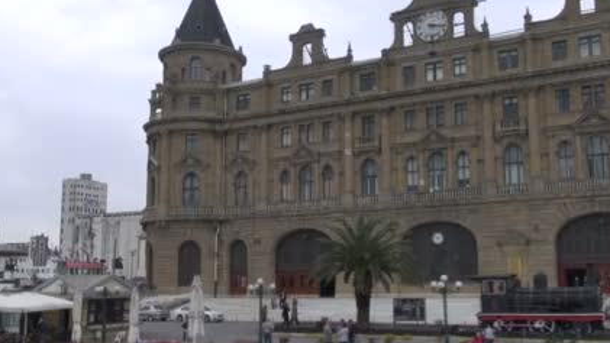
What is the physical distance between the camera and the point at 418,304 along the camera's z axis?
3837 cm

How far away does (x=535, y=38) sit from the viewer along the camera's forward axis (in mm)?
51605

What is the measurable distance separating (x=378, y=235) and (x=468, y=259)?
1511cm

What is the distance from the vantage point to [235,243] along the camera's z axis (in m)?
63.2

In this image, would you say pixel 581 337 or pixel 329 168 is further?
pixel 329 168

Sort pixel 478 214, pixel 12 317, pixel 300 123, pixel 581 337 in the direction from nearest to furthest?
pixel 581 337 → pixel 12 317 → pixel 478 214 → pixel 300 123

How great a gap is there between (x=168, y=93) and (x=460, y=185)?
29159 mm

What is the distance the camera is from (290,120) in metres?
62.1

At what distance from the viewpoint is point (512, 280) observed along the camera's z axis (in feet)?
122

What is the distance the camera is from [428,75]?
5622cm

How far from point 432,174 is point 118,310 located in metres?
26.6

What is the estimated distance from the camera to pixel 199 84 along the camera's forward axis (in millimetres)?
65964

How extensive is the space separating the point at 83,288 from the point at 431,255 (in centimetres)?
2669

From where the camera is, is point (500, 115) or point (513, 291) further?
point (500, 115)

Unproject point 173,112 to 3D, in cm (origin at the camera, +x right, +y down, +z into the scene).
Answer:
(-1233, -556, 6630)

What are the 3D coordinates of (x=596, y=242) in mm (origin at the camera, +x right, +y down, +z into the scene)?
(20464, 4983, 47845)

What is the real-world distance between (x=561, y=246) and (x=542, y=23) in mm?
16767

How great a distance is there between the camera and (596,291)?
34395 mm

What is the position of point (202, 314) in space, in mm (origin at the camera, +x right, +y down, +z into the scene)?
(-4981, 6966, 33996)

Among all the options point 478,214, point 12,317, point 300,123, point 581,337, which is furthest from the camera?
point 300,123

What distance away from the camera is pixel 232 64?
6906 centimetres

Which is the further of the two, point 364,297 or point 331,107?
point 331,107

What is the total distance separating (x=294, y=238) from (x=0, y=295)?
2864 cm
